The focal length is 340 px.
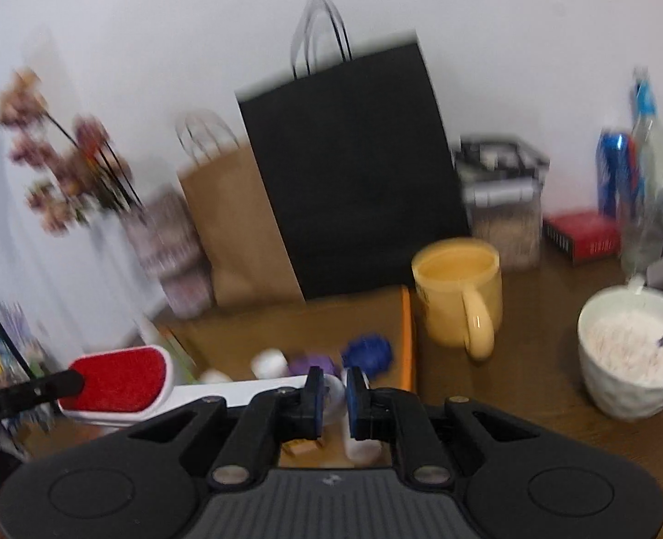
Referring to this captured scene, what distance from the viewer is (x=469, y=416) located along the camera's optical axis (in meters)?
0.075

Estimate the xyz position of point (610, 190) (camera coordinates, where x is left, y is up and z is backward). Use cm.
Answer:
(-42.6, 13.1, -38.6)

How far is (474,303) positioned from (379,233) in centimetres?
18.8

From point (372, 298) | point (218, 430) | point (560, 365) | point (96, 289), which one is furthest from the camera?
point (96, 289)

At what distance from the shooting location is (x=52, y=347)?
1267mm

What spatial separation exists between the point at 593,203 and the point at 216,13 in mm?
706

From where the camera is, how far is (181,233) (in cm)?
59.0

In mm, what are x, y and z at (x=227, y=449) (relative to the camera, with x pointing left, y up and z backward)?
(22, -37, -62)

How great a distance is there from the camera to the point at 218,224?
1.907 feet

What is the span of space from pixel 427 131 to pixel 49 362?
2065 millimetres

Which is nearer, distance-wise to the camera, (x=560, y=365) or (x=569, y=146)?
(x=560, y=365)

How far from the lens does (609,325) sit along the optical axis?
21.3 cm

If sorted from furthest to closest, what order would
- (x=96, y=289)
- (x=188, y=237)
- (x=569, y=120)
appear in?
(x=96, y=289), (x=188, y=237), (x=569, y=120)

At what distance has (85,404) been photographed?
0.546ft

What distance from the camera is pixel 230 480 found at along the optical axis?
2.02 inches

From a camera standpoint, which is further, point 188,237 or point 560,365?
point 188,237

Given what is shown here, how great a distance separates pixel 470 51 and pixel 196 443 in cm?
53.6

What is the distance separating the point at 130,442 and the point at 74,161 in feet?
1.852

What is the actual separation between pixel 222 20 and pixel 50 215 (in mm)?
465

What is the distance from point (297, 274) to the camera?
20.50 inches

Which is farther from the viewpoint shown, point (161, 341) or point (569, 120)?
point (569, 120)

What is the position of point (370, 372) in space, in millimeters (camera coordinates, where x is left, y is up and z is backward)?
(-39, -103, -330)

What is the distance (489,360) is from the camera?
305 mm
